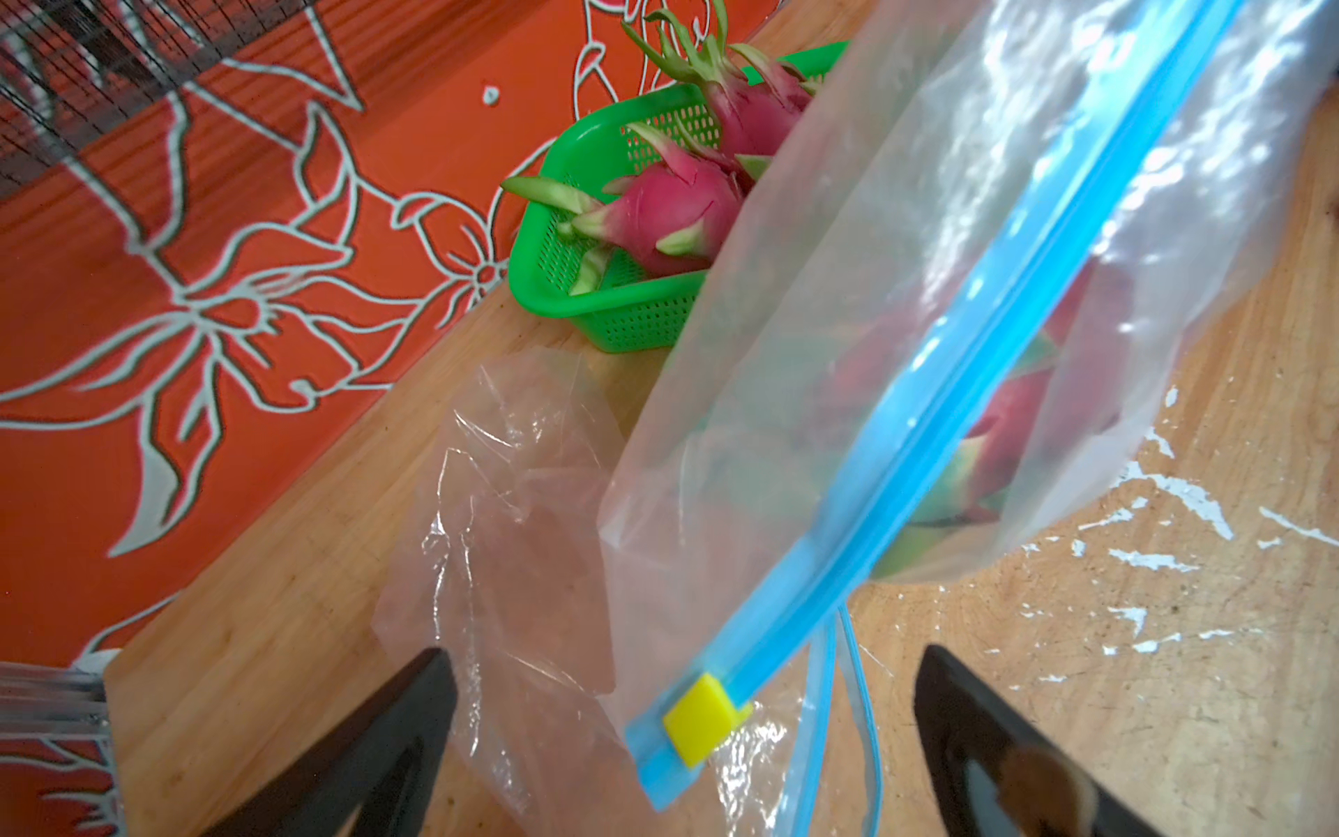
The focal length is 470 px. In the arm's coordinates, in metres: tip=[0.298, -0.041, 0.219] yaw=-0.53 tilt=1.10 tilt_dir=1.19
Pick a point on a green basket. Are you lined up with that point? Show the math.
Green basket: at (639, 320)
Where the gripper would land, going straight down: (784, 721)
Offset right in the picture: about -0.076 m
Offset up in the picture: about 0.254 m
Picture right, in the arm's axes = (cos(yaw), sin(yaw)) = (cos(-0.53), sin(-0.53)) = (0.863, -0.506)
Picture up, in the arm's axes = (-sin(yaw), cos(yaw)) = (0.506, 0.863)
Move = offset right * picture right + offset up * picture up = -0.076 * (0.863, -0.506) + 0.254 * (0.506, 0.863) = (0.063, 0.258) m
Target = tip + move = (0.298, -0.041) + (0.063, 0.258) = (0.361, 0.217) m
Length of the move = sqrt(0.063^2 + 0.258^2) = 0.266 m
Lined up (within 0.02 m)? 0.266 >= 0.02, so no
